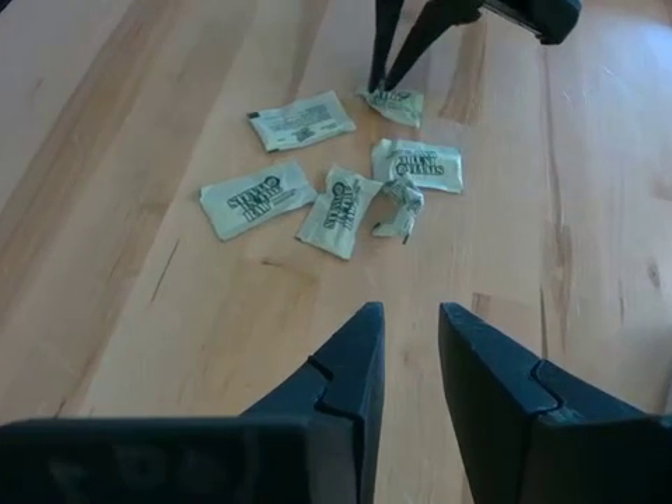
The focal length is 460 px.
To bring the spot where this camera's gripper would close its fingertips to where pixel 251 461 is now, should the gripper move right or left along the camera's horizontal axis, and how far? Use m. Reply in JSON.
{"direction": "left", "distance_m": 0.027}

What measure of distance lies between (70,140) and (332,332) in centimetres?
18.0

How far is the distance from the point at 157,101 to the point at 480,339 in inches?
10.48

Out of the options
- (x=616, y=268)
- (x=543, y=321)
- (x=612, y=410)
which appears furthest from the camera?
(x=616, y=268)

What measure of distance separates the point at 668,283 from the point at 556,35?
0.582 ft

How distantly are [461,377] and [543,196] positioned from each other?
0.250 meters

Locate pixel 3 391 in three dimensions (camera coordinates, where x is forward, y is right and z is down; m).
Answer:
(0.207, -0.141, 0.059)

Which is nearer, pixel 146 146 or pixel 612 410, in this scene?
pixel 612 410

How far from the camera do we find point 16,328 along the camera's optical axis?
0.218 meters

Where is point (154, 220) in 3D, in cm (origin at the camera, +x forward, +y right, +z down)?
(25.1, -9.5, -1.7)

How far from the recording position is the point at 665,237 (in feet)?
0.984

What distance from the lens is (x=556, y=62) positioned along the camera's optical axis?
36.5 cm

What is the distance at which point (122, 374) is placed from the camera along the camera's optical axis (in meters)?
0.216

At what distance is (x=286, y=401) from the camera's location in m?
0.062

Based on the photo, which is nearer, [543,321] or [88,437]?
[88,437]

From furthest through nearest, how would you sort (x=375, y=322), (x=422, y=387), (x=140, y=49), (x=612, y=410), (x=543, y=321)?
(x=140, y=49) → (x=543, y=321) → (x=422, y=387) → (x=375, y=322) → (x=612, y=410)

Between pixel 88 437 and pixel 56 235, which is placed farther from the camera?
pixel 56 235

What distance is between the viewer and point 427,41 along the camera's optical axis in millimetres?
287

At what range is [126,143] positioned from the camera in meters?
0.270

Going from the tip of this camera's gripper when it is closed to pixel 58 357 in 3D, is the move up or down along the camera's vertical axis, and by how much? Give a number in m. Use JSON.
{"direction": "down", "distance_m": 0.029}

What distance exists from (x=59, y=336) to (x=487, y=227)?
0.237 m

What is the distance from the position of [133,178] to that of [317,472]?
0.256 m

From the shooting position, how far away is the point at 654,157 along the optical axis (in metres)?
0.335

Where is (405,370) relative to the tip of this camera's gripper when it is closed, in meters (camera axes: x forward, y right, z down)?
(0.126, 0.016, 0.043)

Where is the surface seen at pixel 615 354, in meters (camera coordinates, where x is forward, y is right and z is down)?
(0.254, 0.165, 0.061)

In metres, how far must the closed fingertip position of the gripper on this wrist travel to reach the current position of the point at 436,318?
0.147

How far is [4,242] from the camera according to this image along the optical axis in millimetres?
235
